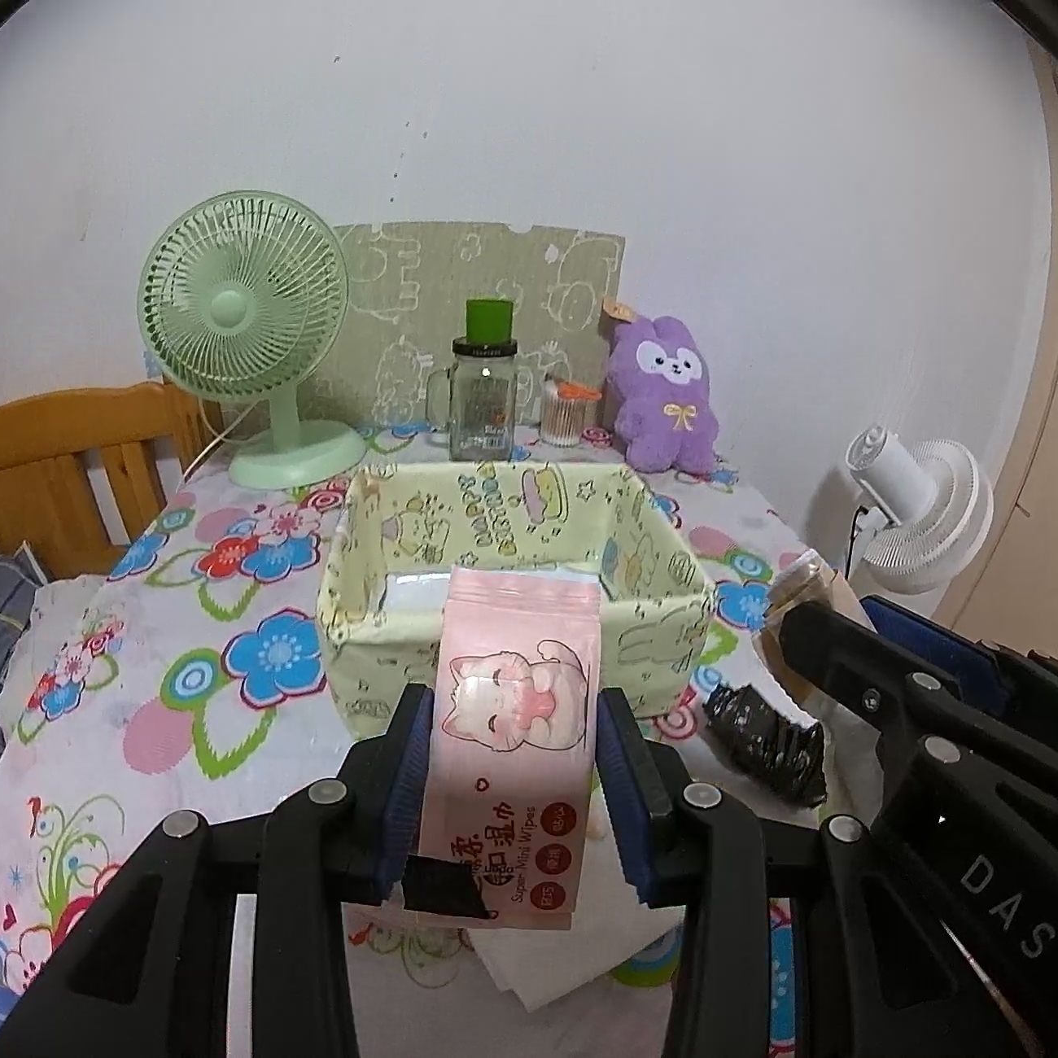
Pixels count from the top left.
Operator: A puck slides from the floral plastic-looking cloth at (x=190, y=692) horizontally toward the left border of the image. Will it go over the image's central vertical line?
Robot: No
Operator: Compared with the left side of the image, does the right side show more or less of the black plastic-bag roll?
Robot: More
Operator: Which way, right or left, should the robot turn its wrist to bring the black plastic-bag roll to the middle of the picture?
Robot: Right
